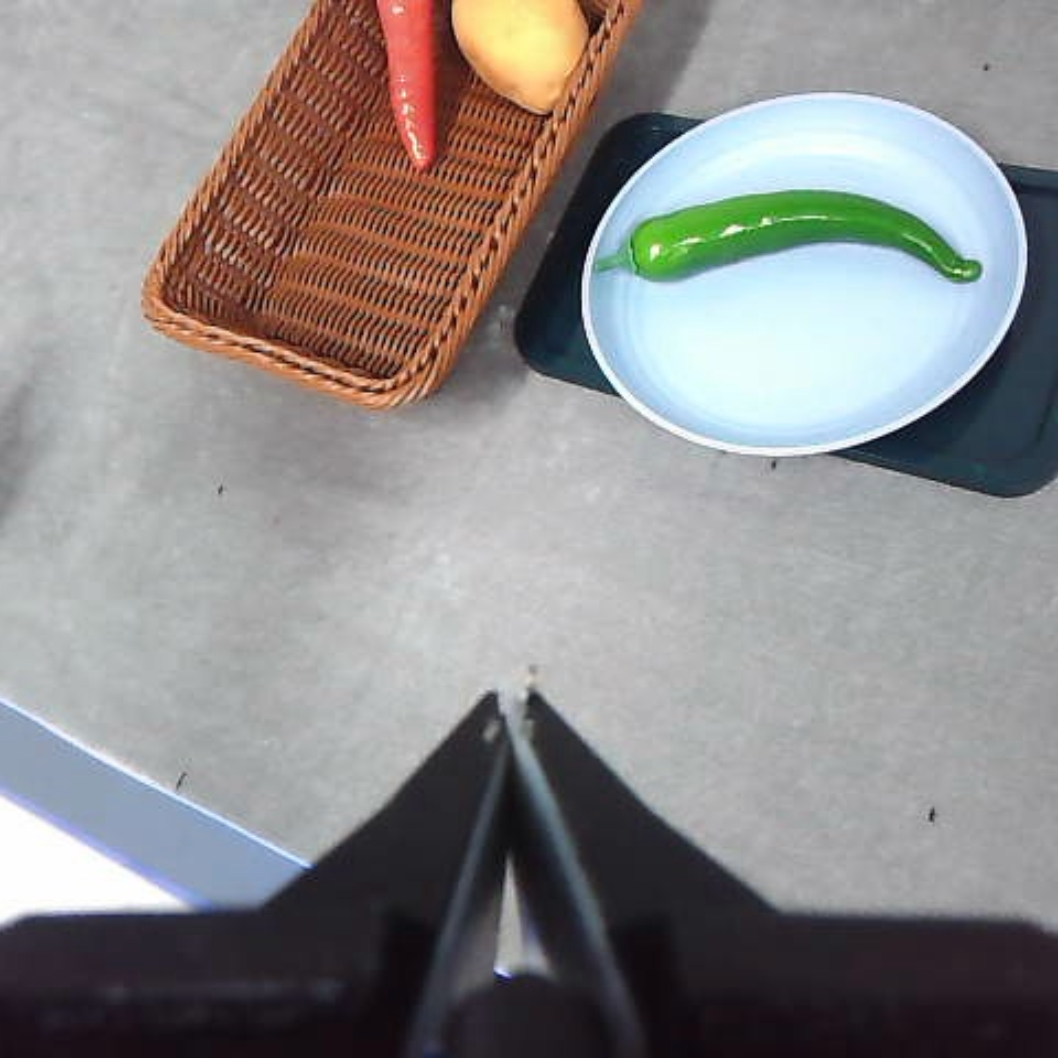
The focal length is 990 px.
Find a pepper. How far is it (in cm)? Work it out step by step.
Pixel: (787, 228)
Opposite edges: (631, 235), (940, 235)
Apparent size = 940 - 631 = 309 px
Real size ≈ 14.2 cm
Distance = focal length × real size / apparent size = 990 × 14.2 / 309 = 45.5 cm
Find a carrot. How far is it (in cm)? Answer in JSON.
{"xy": [415, 89], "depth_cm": 55.7}
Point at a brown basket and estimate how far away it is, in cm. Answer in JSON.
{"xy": [318, 287], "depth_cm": 57.3}
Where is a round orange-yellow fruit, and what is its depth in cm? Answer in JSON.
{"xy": [521, 42], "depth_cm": 51.9}
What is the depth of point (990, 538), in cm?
42.8
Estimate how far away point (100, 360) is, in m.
0.621
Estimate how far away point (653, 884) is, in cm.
8.2
